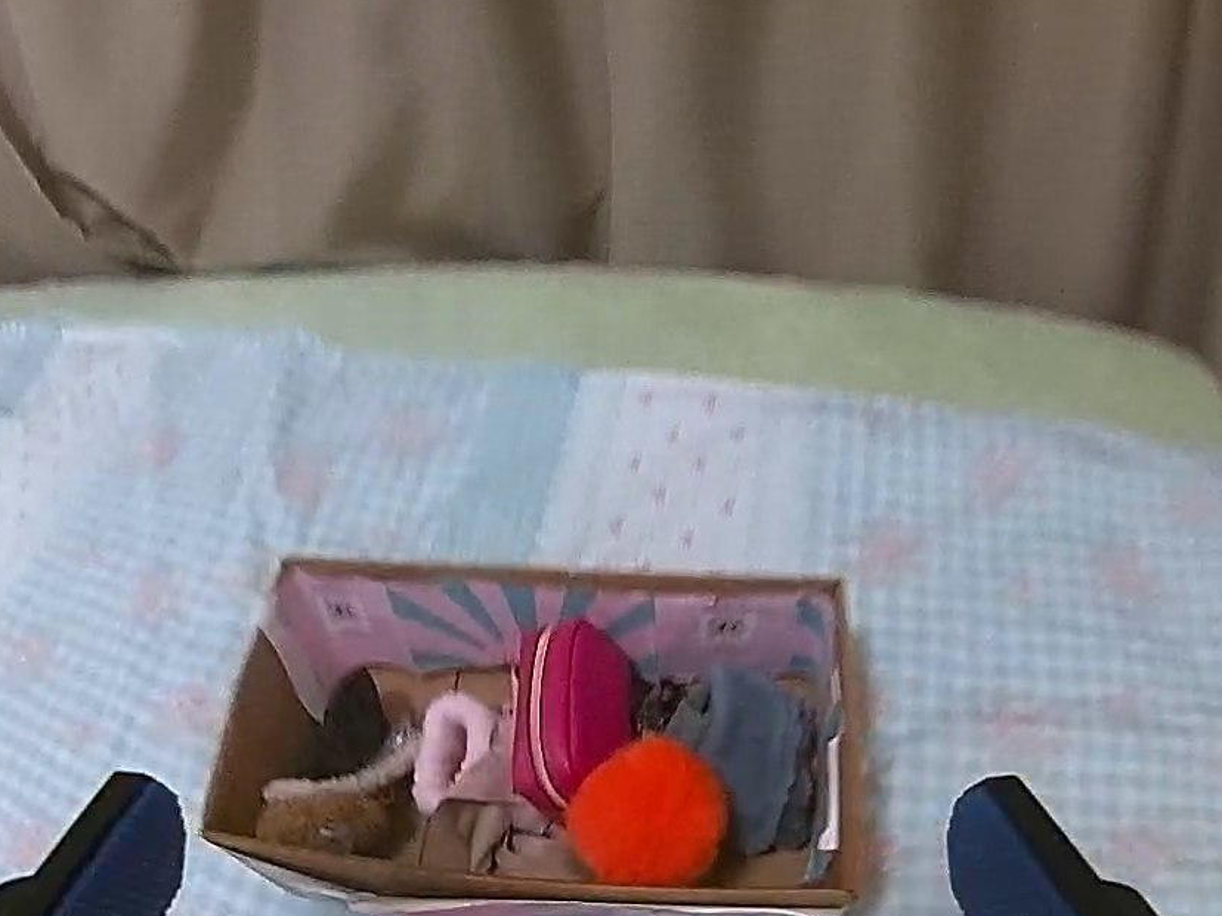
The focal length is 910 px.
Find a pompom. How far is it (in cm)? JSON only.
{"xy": [644, 822], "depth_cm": 38.1}
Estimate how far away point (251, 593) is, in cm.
60.4
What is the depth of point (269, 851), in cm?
38.8
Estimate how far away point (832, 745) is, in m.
0.399
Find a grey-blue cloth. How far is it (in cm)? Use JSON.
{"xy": [735, 721], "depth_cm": 42.4}
